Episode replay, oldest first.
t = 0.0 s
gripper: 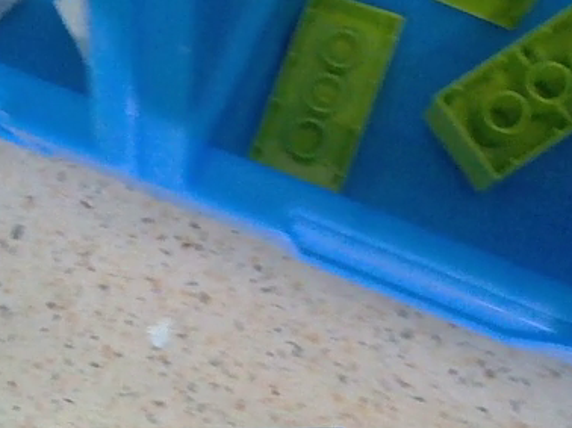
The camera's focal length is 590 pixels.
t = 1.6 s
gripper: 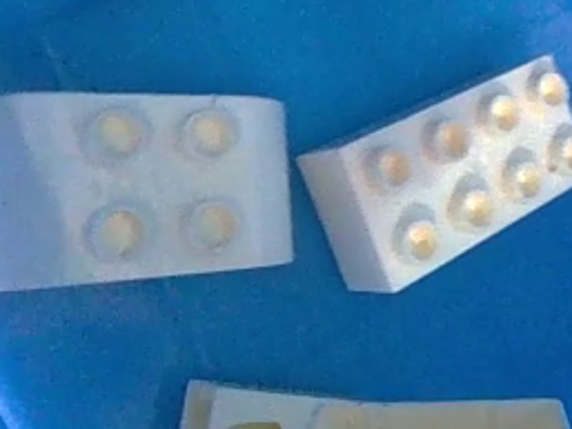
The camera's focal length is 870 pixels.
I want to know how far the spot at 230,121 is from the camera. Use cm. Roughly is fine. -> 16
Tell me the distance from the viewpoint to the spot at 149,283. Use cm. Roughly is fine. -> 17
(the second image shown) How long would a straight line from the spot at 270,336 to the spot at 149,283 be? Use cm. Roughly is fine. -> 3
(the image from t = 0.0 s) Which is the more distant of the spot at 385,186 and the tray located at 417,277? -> spot at 385,186
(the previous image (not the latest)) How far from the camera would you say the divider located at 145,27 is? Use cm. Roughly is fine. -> 12
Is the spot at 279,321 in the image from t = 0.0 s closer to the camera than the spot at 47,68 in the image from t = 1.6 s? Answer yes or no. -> no
